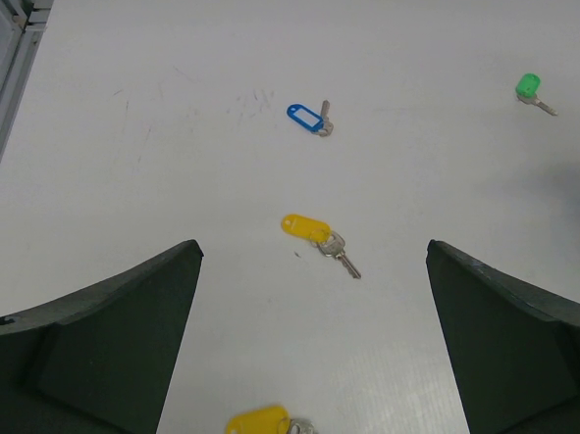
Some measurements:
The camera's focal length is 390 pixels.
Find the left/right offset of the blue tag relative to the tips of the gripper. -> left: 0.4 inches
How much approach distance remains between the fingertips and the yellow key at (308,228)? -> 5.3 inches
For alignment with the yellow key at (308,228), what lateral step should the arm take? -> left: 0.2 inches
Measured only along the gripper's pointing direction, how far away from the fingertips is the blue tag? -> 10.7 inches
